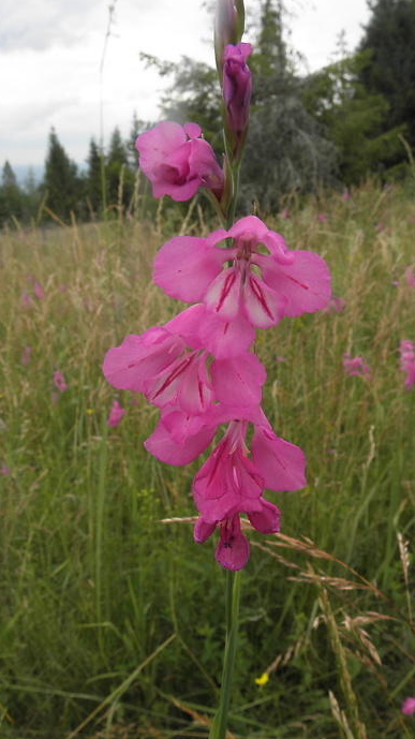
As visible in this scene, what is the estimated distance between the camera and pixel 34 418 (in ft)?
9.25

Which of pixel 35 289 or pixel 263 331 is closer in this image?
pixel 263 331

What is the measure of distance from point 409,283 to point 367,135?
19874mm

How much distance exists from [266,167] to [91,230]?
3.72 meters

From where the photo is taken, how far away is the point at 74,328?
362 centimetres

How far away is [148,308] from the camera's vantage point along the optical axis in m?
2.15

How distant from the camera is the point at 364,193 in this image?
5962 mm

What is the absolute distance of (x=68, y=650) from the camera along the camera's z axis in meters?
1.79

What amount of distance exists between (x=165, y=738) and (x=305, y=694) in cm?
46

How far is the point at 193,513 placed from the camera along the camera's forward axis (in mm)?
2263

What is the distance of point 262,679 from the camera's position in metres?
1.66

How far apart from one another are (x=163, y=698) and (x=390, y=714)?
2.38 feet

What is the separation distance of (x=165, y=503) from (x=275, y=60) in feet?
34.4

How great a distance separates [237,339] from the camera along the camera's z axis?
0.61m

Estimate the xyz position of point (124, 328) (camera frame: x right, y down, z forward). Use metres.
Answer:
(-0.35, -0.18, 2.36)

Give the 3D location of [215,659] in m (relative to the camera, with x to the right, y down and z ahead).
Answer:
(0.03, 0.96, 1.88)

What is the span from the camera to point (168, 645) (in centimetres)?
188

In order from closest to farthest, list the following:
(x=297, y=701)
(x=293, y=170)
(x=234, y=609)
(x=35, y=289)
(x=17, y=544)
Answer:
(x=234, y=609) < (x=297, y=701) < (x=17, y=544) < (x=35, y=289) < (x=293, y=170)

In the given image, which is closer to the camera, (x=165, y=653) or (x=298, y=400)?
(x=165, y=653)

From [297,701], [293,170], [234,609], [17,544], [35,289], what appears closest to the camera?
[234,609]

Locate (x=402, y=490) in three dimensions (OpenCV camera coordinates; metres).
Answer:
(0.84, 0.52, 2.39)

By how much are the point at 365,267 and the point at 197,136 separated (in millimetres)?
2014

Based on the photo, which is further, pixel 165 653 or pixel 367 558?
pixel 367 558
